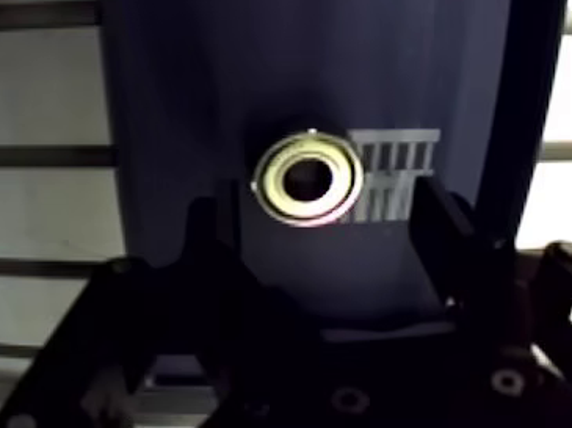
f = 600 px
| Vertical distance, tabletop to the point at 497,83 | 0.000 m |
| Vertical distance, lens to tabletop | 0.169 m |
